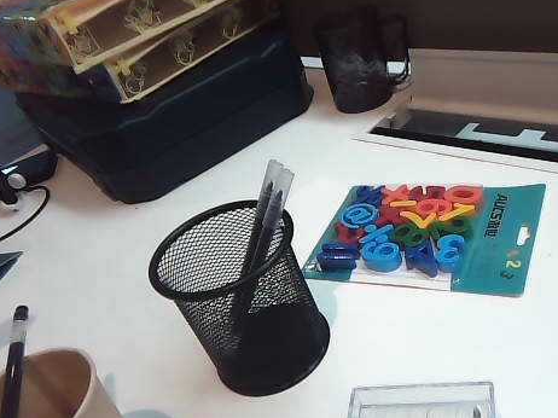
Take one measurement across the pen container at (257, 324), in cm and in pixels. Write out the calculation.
Physical size ≈ 12.8 cm
Edges: (196, 216), (309, 372)
Apparent size = sqrt((309 - 196)^2 + (372 - 216)^2) = 193 px
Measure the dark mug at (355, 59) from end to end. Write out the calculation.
Physical size ≈ 10.4 cm
Edges: (324, 68), (409, 45)
Apparent size = sqrt((409 - 324)^2 + (68 - 45)^2) = 88 px
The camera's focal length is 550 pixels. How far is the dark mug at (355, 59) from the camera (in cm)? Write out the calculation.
Distance from the camera = focal length * physical size / apparent size = 550 * 10.4 / 88 = 65.0 cm
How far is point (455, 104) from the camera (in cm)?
61.3
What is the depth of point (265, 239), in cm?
33.9
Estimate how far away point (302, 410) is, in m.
0.346
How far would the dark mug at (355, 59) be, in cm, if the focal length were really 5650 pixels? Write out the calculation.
Distance from the camera = focal length * physical size / apparent size = 5650 * 10.4 / 88 = 667.7 cm
